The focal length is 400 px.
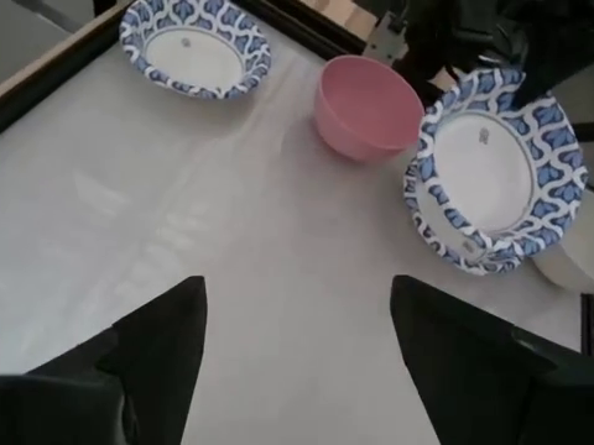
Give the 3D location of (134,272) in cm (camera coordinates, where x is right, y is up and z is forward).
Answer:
(-15.5, -4.8, 36.8)

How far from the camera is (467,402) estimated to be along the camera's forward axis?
0.076 meters

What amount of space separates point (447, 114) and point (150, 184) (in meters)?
0.331

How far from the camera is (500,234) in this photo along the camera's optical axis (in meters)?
0.461

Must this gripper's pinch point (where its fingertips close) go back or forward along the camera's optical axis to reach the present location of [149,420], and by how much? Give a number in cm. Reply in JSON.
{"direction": "back", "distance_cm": 4.4}

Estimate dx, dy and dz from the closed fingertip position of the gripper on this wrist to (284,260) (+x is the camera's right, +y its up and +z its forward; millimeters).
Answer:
(-16, -21, 328)

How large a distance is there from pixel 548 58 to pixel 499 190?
143 millimetres

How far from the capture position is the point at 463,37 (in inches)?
20.96

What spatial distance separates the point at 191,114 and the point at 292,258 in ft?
0.705

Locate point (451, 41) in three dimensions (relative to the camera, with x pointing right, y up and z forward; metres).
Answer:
(0.203, 0.241, 0.550)

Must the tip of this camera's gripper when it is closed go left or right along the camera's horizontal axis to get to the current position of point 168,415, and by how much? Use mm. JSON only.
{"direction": "left", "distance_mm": 25}

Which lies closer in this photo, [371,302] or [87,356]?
[87,356]

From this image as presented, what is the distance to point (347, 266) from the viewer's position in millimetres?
467

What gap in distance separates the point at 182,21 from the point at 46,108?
217 mm

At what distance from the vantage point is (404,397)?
41.7 cm

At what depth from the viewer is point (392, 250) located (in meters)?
0.505

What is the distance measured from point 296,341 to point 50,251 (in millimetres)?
249

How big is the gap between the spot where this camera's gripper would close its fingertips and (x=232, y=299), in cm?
29.6

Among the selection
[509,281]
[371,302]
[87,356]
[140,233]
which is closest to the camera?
[87,356]

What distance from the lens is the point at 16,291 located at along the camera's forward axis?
12.62 inches

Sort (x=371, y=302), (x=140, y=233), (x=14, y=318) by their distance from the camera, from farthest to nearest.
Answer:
(x=371, y=302) > (x=140, y=233) > (x=14, y=318)

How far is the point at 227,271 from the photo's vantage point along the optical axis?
40.6 cm

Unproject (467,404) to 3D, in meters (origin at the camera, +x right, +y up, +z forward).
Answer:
(0.031, -0.034, 0.076)

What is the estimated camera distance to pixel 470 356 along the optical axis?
0.243 feet

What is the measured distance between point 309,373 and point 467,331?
0.338 meters

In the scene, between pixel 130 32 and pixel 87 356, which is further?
pixel 130 32

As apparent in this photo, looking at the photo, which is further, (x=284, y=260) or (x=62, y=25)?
(x=62, y=25)
